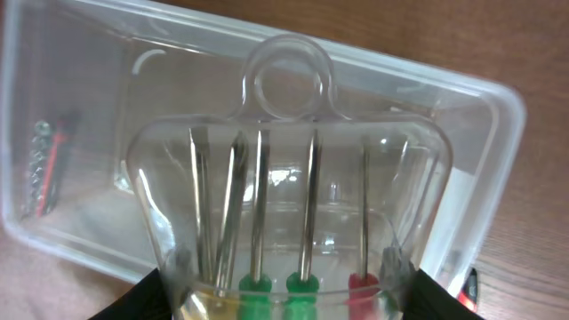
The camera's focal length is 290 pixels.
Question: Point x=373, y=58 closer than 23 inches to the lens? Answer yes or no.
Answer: yes

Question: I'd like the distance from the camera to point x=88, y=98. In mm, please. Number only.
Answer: 300

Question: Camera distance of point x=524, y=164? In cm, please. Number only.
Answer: 24.3

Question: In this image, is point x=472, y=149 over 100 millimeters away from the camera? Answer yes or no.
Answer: yes

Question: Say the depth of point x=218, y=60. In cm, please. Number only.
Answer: 27.0

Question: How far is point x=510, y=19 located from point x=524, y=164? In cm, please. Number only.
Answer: 12.0

